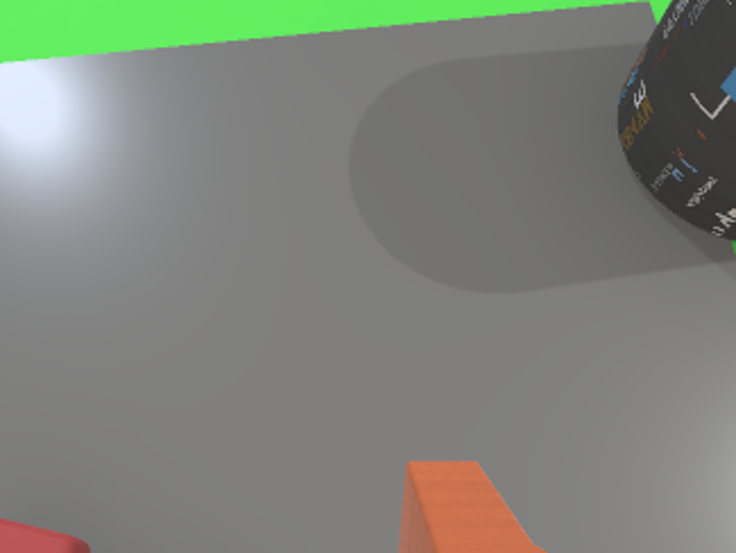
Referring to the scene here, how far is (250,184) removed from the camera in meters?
0.253

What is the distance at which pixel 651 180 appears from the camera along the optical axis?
25.4 centimetres

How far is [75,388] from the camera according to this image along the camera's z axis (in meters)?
0.225

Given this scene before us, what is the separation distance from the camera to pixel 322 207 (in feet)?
0.827

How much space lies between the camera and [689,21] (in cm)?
21.8

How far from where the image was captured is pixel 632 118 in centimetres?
25.3
